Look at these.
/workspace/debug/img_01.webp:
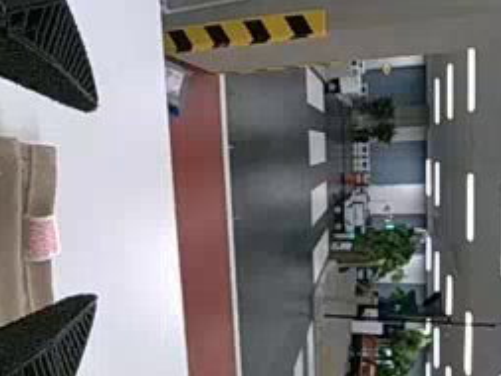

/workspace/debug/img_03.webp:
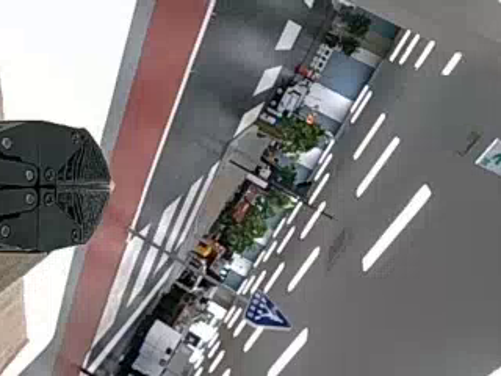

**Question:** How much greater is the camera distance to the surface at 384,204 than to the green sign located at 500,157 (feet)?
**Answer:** 7.6

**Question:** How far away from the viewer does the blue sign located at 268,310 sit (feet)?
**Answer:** 11.6

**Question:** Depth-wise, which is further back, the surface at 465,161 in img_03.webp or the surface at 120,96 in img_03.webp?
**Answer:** surface at 465,161 in img_03.webp

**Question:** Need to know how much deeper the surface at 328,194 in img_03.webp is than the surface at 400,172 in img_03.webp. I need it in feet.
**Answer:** 14.1

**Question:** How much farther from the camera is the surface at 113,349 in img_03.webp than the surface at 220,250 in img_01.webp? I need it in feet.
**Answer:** 11.4

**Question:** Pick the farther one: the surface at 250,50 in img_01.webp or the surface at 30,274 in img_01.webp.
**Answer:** surface at 250,50 in img_01.webp

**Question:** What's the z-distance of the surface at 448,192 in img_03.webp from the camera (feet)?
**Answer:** 11.5

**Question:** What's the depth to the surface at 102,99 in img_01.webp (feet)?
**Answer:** 1.1

